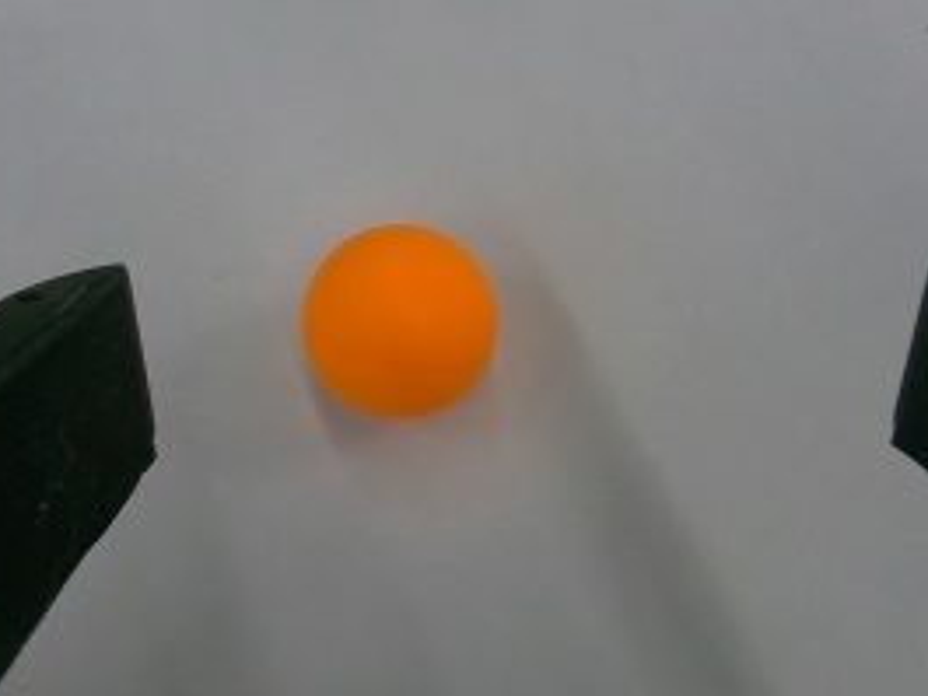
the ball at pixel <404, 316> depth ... 142 millimeters
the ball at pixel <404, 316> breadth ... 39 millimeters
